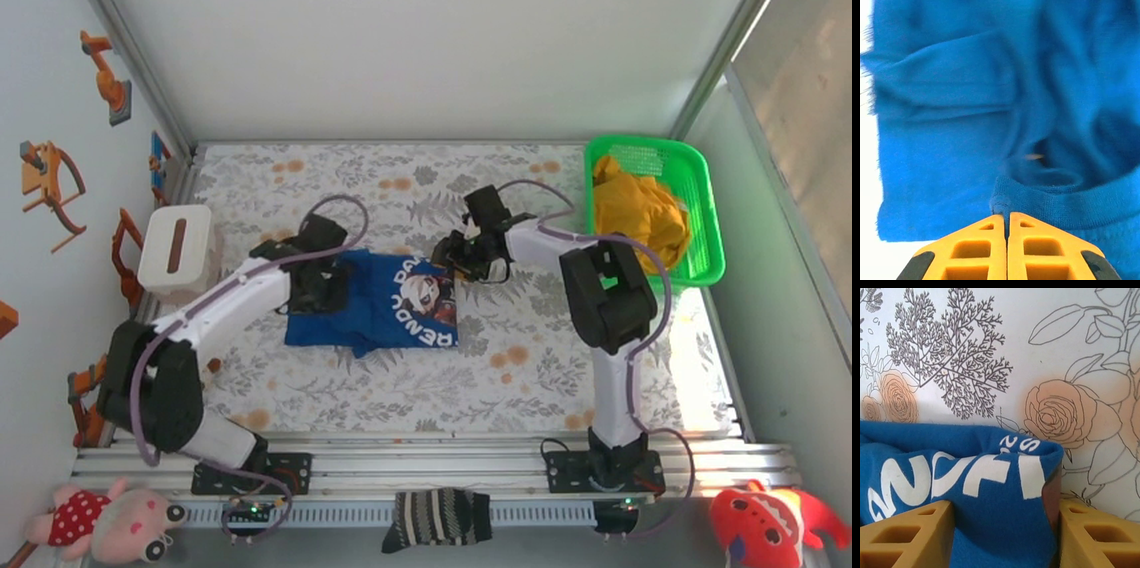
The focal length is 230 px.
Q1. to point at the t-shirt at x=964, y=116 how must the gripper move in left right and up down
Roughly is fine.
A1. 3 cm left and 2 cm up

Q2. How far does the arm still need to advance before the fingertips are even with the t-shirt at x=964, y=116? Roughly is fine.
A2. about 8 cm

